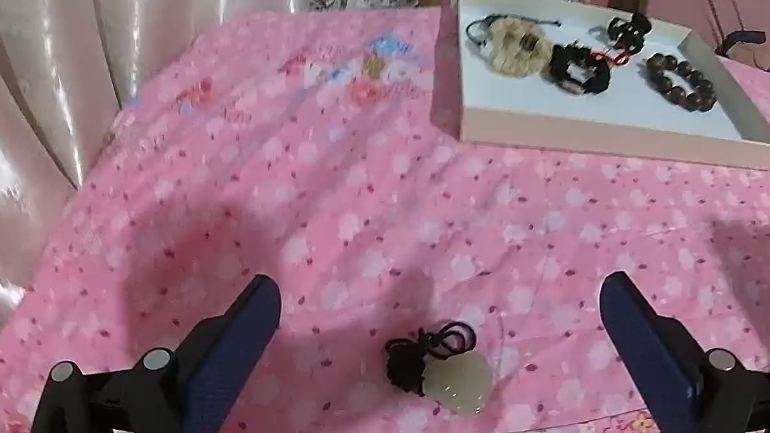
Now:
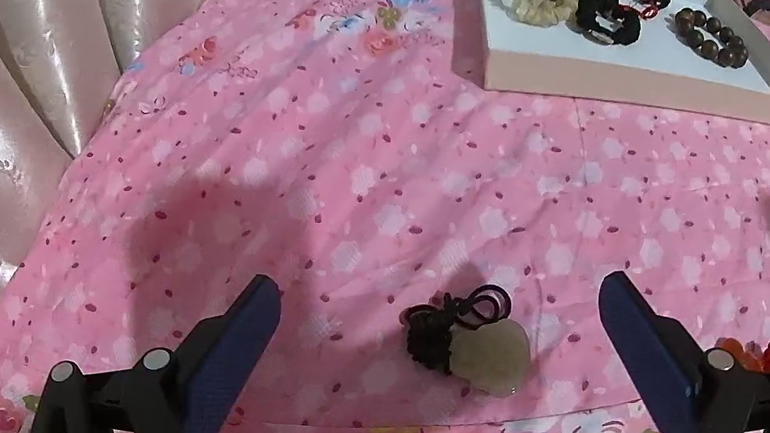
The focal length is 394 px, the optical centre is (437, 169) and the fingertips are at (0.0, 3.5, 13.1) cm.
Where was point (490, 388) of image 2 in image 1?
[457, 408]
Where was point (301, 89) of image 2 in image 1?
[293, 138]
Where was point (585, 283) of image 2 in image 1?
[542, 320]
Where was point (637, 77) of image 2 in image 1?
[602, 131]
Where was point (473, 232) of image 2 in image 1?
[445, 275]
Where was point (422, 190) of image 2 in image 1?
[400, 237]
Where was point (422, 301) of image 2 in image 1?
[400, 334]
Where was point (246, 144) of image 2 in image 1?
[245, 190]
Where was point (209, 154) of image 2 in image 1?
[210, 197]
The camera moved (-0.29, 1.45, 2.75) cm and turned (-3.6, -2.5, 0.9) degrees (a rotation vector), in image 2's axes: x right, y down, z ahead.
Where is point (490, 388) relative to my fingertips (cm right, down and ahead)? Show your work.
Match in image 1: (457, 408)
Lens distortion: too large to triangulate
Depth ≈ 13.8 cm
Right of the camera ≈ 2.1 cm
Down from the camera ≈ 8.7 cm
From the fingertips = (right, down, depth) - fingertips = (2.1, 8.7, 13.8) - (0.0, 3.5, 13.1) = (2.1, 5.2, 0.7) cm
Between the fingers? no
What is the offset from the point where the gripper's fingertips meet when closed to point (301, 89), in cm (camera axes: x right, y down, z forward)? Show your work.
Match in image 1: (293, 138)
Lens distortion: too large to triangulate
Depth ≈ 23.7 cm
Right of the camera ≈ -8.7 cm
Down from the camera ≈ -5.1 cm
From the fingertips = (right, down, depth) - fingertips = (-8.7, -5.1, 23.7) - (0.0, 3.5, 13.1) = (-8.7, -8.6, 10.6) cm
Between the fingers? no
